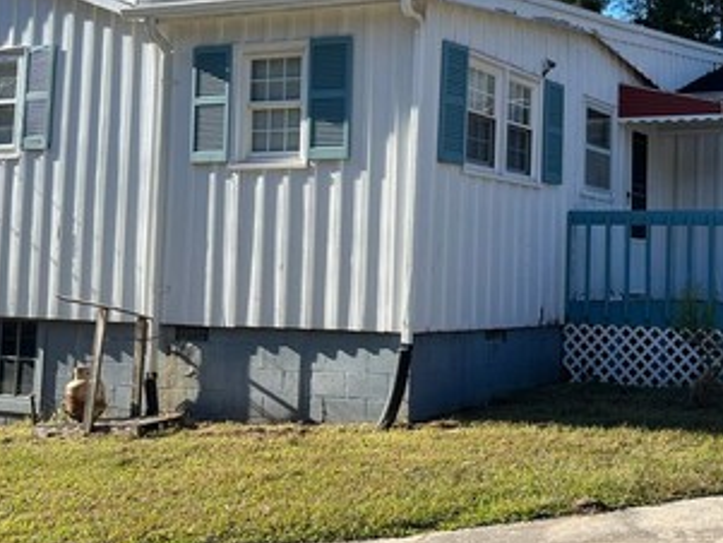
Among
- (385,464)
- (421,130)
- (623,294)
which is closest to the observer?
(385,464)

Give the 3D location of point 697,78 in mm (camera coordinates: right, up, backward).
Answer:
(4455, 2567, -14059)

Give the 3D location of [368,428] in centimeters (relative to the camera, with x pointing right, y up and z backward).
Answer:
(8, -127, -911)

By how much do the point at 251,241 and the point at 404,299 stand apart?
5.35 feet

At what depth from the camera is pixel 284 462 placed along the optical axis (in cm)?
792

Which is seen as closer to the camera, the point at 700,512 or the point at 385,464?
the point at 700,512

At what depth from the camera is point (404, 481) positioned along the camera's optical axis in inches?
278

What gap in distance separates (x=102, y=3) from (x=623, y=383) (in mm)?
6170

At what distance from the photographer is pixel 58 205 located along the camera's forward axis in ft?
36.3

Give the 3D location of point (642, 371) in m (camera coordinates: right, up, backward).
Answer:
(2.76, -0.99, -10.65)

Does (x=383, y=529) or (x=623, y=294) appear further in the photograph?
(x=623, y=294)

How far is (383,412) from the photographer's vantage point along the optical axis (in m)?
9.26

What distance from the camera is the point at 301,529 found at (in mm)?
6087

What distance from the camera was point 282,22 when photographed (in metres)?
9.75

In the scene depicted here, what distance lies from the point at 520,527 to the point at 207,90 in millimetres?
5577

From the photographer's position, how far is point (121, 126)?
35.1ft

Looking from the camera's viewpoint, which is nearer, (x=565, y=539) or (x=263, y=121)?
(x=565, y=539)

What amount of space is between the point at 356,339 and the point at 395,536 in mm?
3608

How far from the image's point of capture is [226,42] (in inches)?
394

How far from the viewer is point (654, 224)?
1078 cm

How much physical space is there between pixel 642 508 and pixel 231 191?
5.08 meters

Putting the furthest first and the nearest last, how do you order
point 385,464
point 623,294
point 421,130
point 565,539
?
point 623,294, point 421,130, point 385,464, point 565,539

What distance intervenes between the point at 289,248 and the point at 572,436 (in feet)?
9.76
